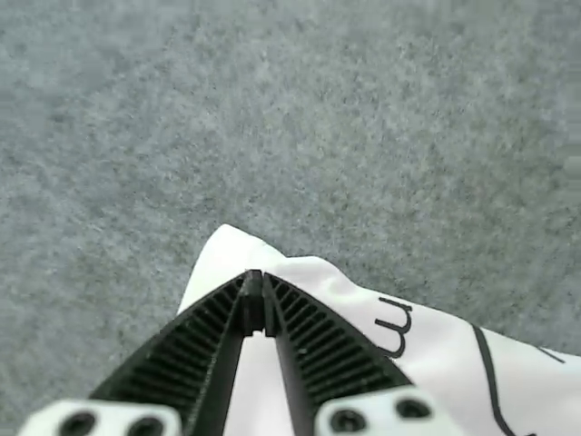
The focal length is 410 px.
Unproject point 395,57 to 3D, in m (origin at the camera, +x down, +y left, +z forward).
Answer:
(-0.065, -0.047, 0.172)

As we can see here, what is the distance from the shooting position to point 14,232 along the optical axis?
159 mm

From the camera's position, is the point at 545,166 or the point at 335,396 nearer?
the point at 335,396

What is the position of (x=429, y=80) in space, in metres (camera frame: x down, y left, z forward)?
(-0.055, -0.061, 0.171)

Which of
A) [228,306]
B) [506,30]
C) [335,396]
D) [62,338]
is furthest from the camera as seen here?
[506,30]

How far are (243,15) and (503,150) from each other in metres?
0.120

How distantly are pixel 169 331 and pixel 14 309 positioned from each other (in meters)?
0.095

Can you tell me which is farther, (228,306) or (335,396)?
(228,306)

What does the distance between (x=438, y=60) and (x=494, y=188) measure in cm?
5.7

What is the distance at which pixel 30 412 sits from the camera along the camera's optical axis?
0.150 metres

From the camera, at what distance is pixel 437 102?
0.556ft

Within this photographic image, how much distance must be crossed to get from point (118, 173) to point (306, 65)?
8.7cm

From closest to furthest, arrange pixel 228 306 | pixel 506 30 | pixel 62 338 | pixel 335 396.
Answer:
pixel 335 396
pixel 228 306
pixel 62 338
pixel 506 30

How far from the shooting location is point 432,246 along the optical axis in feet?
0.527

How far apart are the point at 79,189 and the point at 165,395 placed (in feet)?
0.356

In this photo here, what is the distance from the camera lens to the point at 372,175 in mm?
165

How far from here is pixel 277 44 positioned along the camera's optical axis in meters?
0.172

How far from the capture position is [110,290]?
0.514 feet

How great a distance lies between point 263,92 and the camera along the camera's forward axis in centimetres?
16.9

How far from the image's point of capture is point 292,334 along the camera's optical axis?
9.8 centimetres

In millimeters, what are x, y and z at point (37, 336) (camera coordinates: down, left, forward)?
(45, 91, 154)

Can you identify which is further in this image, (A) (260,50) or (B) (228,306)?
(A) (260,50)

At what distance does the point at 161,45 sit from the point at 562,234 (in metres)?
0.177
